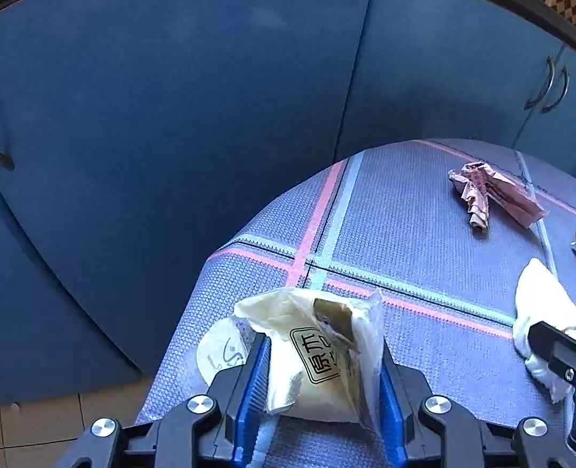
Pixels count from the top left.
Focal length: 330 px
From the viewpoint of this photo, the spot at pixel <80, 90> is 21.0 centimetres away.
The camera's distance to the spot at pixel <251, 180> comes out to 36.0 centimetres.
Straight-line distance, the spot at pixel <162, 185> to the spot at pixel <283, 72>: 16.1 centimetres.
